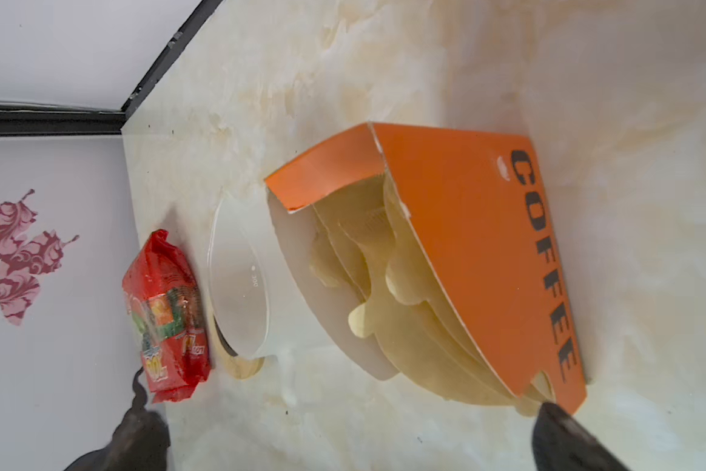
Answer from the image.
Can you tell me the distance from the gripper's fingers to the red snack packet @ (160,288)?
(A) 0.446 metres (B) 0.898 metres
A
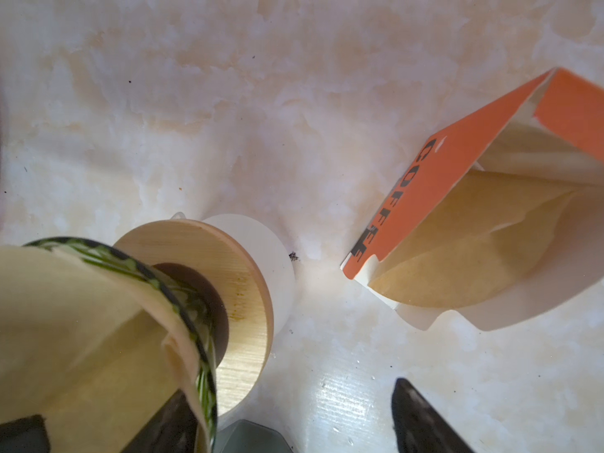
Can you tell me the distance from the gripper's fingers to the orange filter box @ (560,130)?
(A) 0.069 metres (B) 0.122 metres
B
